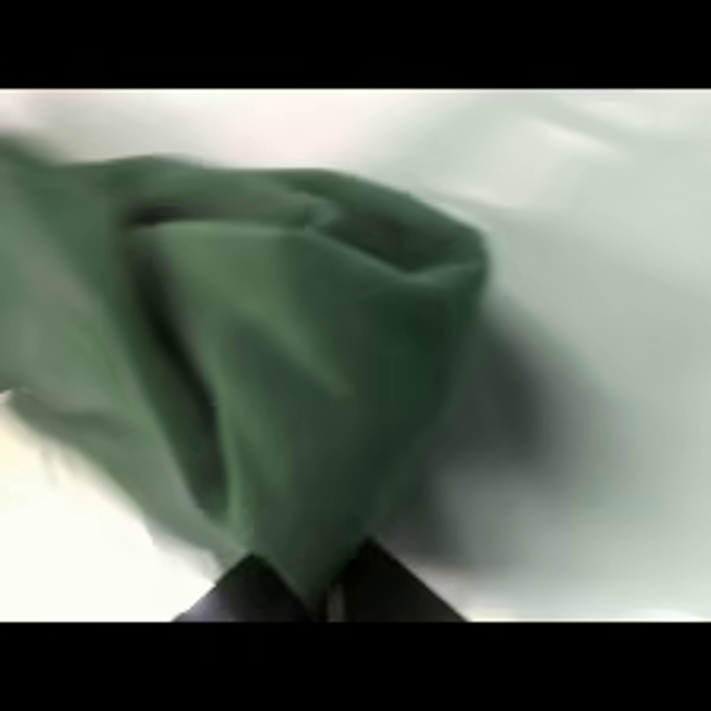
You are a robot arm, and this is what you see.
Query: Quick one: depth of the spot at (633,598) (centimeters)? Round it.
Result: Approximately 17cm.
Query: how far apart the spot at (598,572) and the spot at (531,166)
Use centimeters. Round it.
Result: About 9cm apart.
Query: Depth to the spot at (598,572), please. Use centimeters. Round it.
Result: Maybe 17cm.
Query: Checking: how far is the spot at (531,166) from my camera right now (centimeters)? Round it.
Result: Looks like 15cm.
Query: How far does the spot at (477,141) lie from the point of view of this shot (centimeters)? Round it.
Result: 16cm from the camera.
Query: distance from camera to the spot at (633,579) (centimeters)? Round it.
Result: The depth is 17cm.
